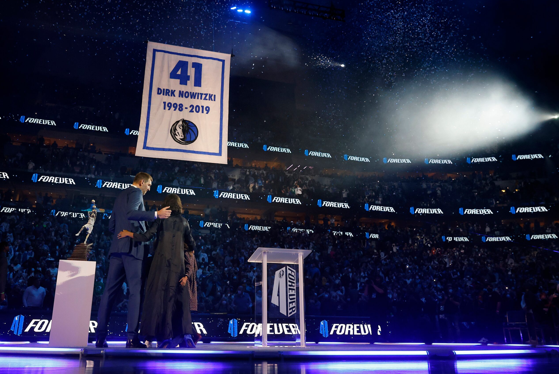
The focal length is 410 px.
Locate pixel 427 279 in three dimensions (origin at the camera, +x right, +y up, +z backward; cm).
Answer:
(554, -348, -1532)

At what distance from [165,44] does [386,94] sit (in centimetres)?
1554

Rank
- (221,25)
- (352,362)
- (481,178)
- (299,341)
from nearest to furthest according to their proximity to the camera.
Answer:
(352,362), (299,341), (221,25), (481,178)

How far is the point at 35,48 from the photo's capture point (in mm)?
18024

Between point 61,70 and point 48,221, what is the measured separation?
27.4 ft

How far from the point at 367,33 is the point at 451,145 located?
15288mm

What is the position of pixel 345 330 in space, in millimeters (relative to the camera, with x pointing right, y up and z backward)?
(1244, -2712, -7722)

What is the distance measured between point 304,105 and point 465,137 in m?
9.93

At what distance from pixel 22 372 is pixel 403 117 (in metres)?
23.5

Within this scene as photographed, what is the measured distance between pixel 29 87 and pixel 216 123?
19.3m

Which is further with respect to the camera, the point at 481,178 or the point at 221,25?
the point at 481,178

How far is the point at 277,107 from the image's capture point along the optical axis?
2510 cm

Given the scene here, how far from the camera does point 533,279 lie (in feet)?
51.5

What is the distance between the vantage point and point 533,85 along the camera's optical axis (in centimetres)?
1898

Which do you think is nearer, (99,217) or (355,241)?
(99,217)

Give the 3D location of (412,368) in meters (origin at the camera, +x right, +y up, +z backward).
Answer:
(0.95, -1.29, -2.89)

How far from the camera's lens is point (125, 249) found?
3.89 metres

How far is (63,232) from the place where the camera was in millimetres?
14934

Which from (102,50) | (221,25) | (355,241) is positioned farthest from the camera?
(355,241)

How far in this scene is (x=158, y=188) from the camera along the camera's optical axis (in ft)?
61.4

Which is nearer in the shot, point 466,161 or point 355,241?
point 355,241

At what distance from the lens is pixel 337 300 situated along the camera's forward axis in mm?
9744

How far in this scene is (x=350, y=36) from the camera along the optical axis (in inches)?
524
